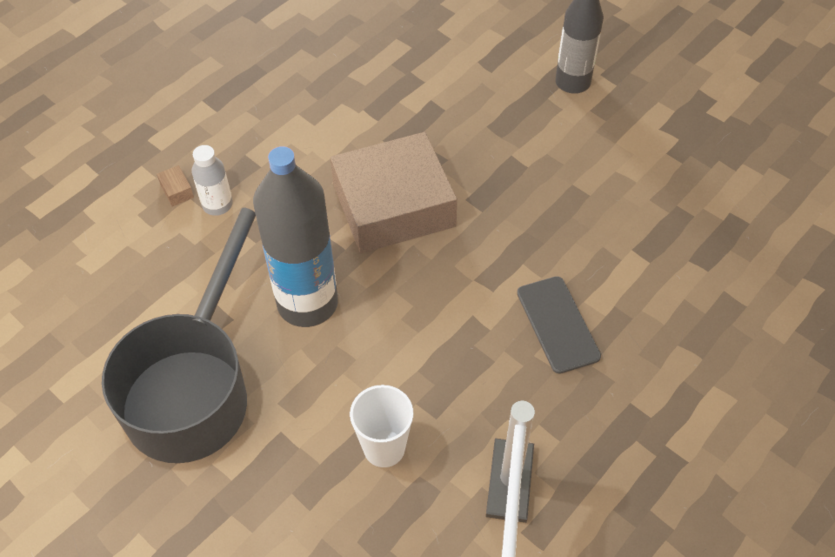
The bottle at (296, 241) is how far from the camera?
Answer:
1.22m from the camera.
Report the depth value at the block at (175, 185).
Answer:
The camera is 1.50m from the block at (175, 185).
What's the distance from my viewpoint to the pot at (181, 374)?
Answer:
1.34m.
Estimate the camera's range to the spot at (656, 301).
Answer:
1.41m.
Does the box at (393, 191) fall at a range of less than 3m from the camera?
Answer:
yep
